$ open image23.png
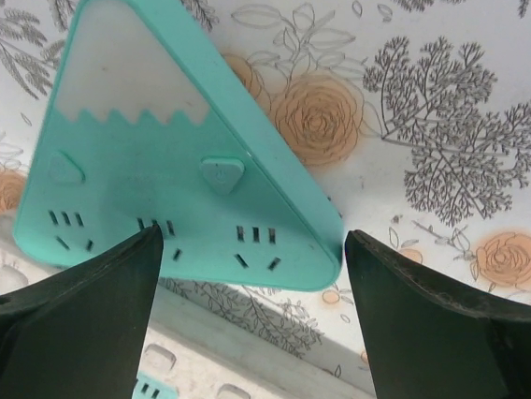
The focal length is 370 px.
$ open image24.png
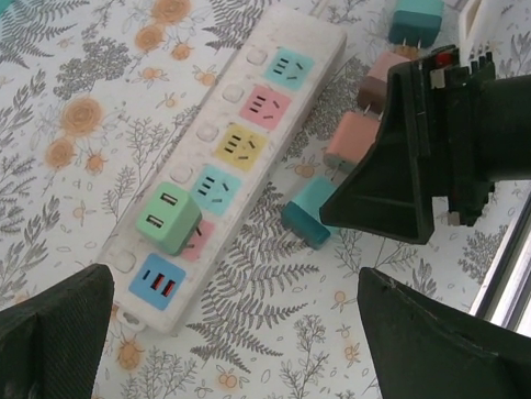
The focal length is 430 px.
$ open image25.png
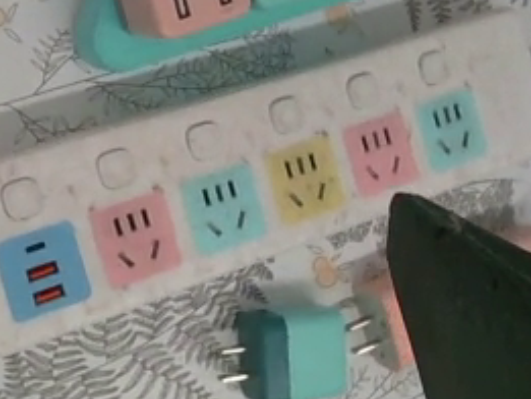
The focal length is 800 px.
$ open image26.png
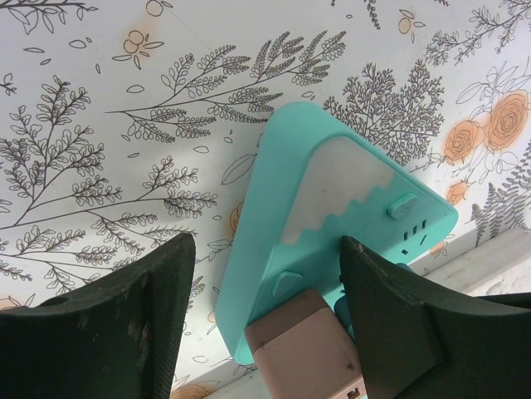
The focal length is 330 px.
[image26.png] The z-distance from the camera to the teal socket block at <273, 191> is 4.9 in.
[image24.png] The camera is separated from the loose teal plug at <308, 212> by 13.3 in.
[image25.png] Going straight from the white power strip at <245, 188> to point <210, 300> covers 2.5 in.
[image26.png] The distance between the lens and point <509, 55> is 7.7 in.
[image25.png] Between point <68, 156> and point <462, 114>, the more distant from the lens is point <462, 114>.
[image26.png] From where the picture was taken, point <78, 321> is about 2.3 in away.
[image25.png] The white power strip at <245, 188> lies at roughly 14.2 in from the camera.
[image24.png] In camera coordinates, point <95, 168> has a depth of 15.2 in.
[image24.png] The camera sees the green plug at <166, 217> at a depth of 11.3 in.
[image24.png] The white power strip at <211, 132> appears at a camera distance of 14.1 in.
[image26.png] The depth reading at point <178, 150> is 5.8 in.
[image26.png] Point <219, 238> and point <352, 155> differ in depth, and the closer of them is point <352, 155>.
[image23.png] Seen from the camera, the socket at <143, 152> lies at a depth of 5.1 in.
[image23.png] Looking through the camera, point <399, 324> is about 3.7 in away.
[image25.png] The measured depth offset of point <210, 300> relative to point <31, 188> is 2.8 in.
